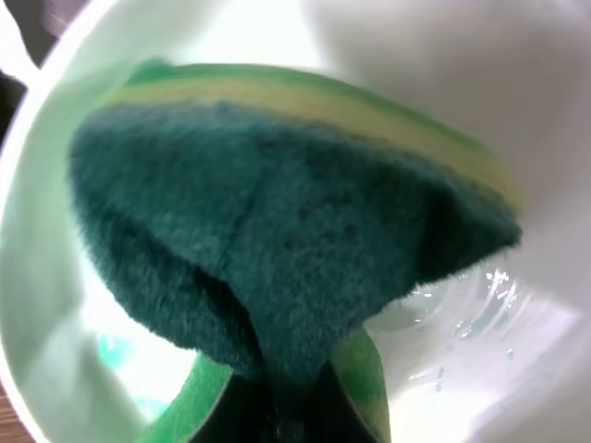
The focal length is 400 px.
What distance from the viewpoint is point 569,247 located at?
0.117m

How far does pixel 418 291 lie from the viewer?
111mm

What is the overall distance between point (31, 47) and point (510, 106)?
0.103m

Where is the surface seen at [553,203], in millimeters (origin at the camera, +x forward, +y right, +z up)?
(109, 70, 5)

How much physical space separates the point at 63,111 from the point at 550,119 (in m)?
0.111

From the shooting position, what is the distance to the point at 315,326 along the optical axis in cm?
7.1

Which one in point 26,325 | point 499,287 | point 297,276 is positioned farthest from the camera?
point 499,287

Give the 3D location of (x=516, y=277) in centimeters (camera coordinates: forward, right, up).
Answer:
(11.8, 6.5, -1.6)

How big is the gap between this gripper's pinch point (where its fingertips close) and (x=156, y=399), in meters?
0.044

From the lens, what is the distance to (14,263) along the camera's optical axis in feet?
0.283

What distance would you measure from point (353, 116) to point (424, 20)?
25 millimetres

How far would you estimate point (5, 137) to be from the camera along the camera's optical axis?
0.078 meters

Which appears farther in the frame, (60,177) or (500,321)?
(500,321)

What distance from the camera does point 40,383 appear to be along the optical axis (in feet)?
0.328

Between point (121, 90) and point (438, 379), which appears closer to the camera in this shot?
point (121, 90)

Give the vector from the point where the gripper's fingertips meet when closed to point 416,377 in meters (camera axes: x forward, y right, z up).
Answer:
(0.033, 0.042, -0.016)

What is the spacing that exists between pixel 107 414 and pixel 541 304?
5.26 inches

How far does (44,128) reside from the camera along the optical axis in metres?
0.077

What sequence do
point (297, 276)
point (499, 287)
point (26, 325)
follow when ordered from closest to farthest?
point (297, 276) → point (26, 325) → point (499, 287)

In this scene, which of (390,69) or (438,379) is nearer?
(390,69)

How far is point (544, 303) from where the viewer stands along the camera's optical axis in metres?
0.125

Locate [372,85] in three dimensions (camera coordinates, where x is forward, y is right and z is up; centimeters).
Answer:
(8.8, 1.7, 3.0)

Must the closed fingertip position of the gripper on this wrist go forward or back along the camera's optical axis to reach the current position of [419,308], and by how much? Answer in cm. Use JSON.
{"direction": "forward", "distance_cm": 2.1}

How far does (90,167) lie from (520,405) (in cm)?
15.6

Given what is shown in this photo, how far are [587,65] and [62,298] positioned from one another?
0.450 feet

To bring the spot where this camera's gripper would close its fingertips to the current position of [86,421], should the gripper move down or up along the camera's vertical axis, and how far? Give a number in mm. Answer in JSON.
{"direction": "down", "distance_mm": 22}

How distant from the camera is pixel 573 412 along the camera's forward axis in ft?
0.470
